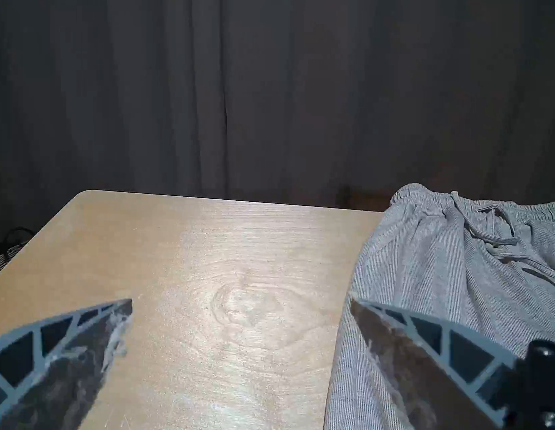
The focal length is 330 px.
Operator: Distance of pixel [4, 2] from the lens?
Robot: 780mm.
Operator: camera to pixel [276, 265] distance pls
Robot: 359mm.
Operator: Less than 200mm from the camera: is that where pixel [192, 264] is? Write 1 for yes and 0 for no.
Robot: 0
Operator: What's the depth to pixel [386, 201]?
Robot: 1164mm.
